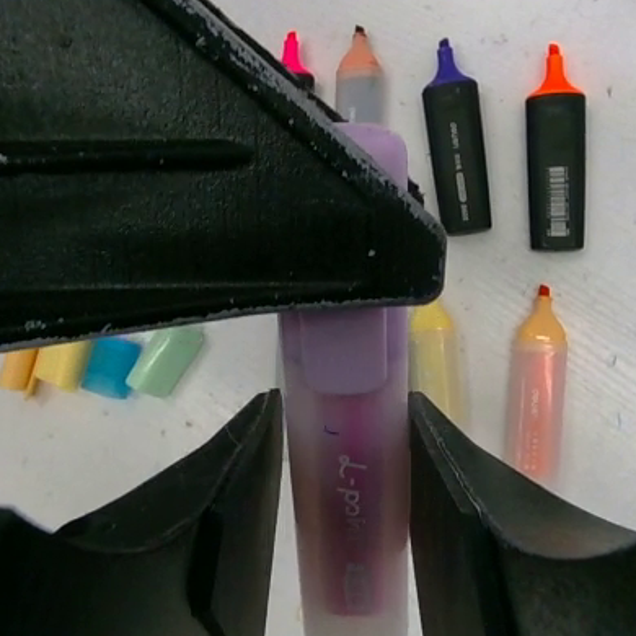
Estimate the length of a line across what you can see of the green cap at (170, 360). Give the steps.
True size ~ 2.5 cm
Edges: (145, 346), (186, 370)
Size in pixels = sqrt((186 - 145)**2 + (370 - 346)**2) = 48 px
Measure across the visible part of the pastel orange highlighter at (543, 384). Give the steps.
True size ~ 2.4 cm
Edges: (509, 382), (562, 386)
Size in pixels = sqrt((562 - 509)**2 + (386 - 382)**2) = 53 px
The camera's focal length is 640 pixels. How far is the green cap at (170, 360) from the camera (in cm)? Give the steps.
Depth = focal length * true size / size in pixels = 640 * 2.5 / 48 = 33.3 cm
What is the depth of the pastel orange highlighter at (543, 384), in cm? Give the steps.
Depth = focal length * true size / size in pixels = 640 * 2.4 / 53 = 29.0 cm
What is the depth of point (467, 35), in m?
0.327
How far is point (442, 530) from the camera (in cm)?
8.7
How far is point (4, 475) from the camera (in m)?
0.361
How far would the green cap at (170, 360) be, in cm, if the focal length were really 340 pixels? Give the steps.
Depth = focal length * true size / size in pixels = 340 * 2.5 / 48 = 17.7 cm
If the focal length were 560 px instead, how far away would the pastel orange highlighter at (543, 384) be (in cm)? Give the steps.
Depth = focal length * true size / size in pixels = 560 * 2.4 / 53 = 25.4 cm
